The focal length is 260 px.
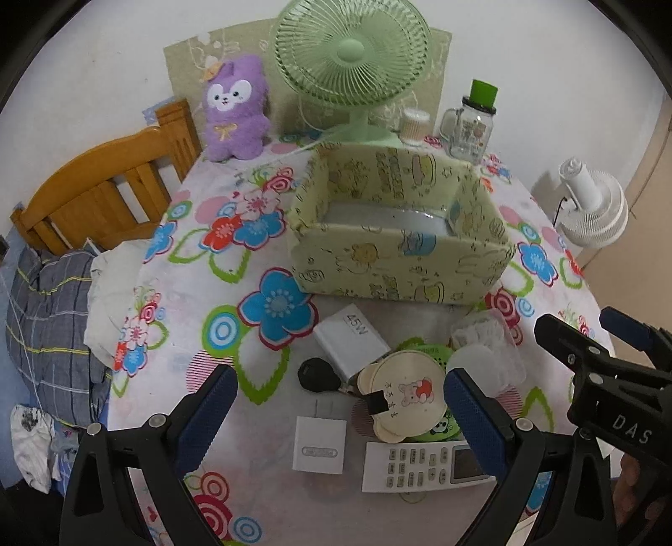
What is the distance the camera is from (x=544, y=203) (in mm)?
705

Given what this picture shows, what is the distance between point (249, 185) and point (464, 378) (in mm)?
410

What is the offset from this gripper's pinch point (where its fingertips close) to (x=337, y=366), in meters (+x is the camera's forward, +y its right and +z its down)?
(0.086, -0.001, 0.028)

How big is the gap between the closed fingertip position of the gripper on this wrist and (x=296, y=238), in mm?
102

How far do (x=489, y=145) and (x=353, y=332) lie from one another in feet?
2.23

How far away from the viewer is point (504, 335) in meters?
0.23

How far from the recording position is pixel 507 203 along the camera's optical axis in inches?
14.94

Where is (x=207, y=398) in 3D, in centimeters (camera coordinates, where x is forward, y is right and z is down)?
(8.1, -4.9, 3.9)

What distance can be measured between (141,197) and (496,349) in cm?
83.1

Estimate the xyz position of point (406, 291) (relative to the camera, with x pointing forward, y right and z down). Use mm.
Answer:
(244, 65, -2)

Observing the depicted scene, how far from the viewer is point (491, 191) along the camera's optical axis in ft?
1.30

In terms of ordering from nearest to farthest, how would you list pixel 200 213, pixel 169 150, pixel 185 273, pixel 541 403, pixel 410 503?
pixel 410 503, pixel 541 403, pixel 185 273, pixel 200 213, pixel 169 150

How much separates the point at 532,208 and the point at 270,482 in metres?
0.59

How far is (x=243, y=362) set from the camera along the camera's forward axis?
23.2cm

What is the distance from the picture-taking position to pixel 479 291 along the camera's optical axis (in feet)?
0.77

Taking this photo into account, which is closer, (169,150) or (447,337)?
(447,337)

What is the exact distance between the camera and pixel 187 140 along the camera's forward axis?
1.388ft

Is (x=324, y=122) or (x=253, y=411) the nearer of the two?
(x=253, y=411)

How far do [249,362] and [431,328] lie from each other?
0.19 meters

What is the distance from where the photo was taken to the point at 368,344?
0.22 meters

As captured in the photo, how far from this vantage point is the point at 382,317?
10.21 inches

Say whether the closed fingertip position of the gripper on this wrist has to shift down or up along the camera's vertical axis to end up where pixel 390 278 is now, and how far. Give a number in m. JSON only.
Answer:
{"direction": "up", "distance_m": 0.048}

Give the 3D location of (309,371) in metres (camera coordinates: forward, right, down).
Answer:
(0.226, -0.027, 0.070)

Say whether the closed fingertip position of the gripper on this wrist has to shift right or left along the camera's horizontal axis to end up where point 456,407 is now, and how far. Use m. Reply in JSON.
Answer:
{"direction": "right", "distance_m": 0.051}

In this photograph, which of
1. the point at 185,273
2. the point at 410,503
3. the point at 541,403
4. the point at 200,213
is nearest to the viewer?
the point at 410,503

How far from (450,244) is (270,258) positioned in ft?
0.67

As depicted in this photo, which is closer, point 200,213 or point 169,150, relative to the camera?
point 200,213
